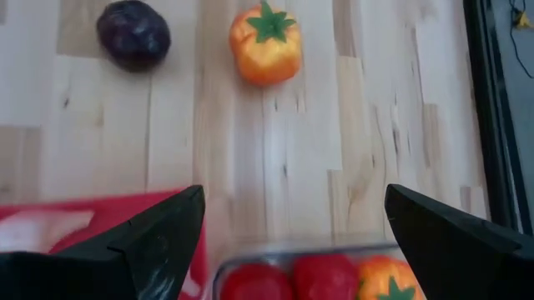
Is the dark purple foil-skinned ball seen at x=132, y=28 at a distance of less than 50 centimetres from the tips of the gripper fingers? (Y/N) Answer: Y
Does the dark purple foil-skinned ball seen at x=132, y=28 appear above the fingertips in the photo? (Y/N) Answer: Y
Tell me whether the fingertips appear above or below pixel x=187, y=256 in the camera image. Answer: above
